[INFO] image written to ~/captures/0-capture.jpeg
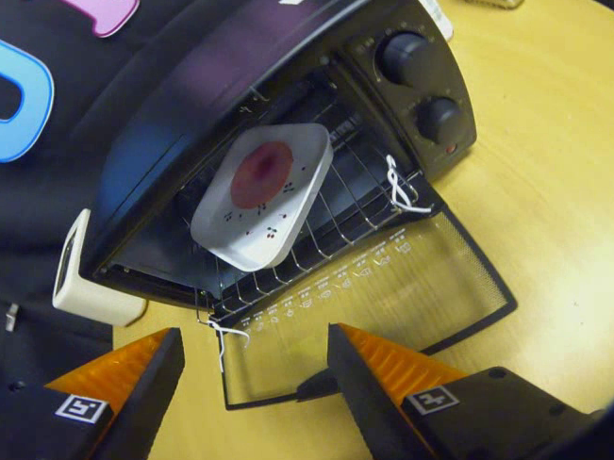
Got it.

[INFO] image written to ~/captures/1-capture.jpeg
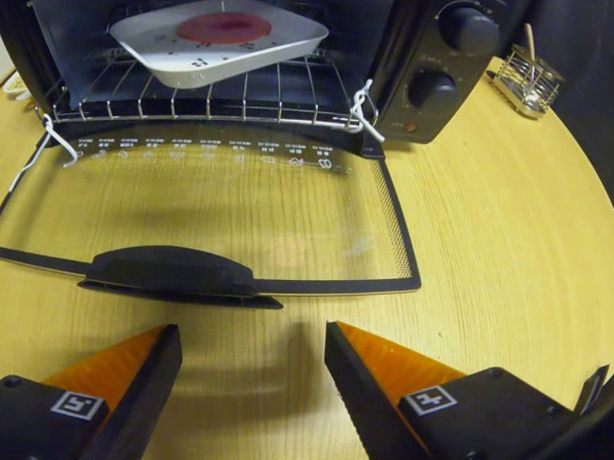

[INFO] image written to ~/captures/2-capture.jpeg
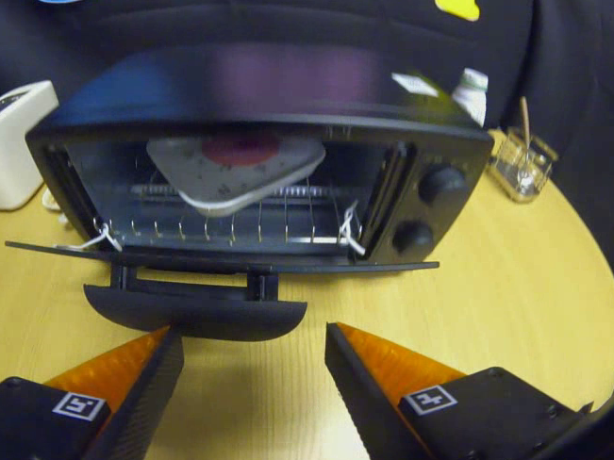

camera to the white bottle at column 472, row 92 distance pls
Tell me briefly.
Around 0.345 m.
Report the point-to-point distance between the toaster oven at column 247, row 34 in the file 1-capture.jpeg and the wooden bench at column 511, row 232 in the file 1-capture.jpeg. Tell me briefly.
Estimated: 0.309 m.
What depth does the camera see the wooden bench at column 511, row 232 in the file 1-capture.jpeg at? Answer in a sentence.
That's 0.254 m.
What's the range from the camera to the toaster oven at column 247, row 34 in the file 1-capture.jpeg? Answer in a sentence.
The depth is 0.193 m.
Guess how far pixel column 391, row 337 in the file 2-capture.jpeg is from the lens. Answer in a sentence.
It's roughly 0.259 m from the lens.
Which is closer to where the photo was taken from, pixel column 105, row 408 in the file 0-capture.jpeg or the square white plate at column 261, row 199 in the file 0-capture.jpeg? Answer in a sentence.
That's pixel column 105, row 408 in the file 0-capture.jpeg.
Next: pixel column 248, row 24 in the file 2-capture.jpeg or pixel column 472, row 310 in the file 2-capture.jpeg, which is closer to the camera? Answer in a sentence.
The closer one is pixel column 472, row 310 in the file 2-capture.jpeg.
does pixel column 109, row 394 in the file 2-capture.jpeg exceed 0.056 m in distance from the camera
yep
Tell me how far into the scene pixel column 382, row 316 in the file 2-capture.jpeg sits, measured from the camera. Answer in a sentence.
It's roughly 0.275 m from the lens.
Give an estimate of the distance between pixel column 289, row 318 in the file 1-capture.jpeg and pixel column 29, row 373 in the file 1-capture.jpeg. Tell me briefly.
Approximately 0.180 m.
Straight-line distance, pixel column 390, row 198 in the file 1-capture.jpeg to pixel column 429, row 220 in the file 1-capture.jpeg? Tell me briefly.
About 0.038 m apart.
